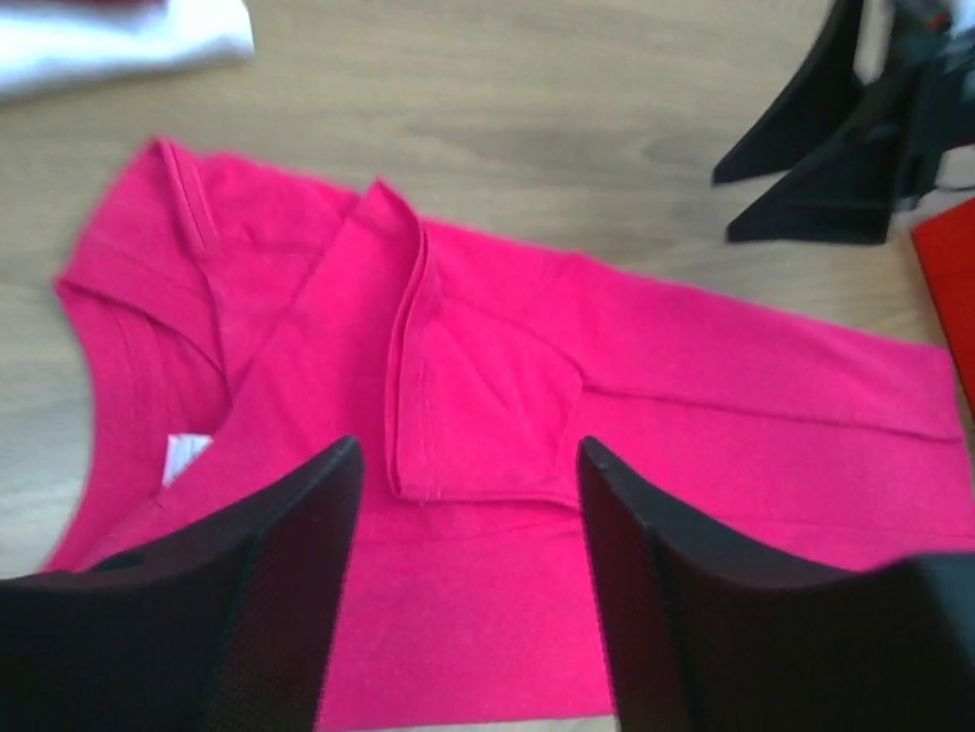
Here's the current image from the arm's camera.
Quick one: is the pink cloth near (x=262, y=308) leftward of the tool tip? Return JSON.
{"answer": true}

Give the along-axis distance from the fingertip plane to the pink cloth. (in millimetres) Return JSON.
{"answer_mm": 123}

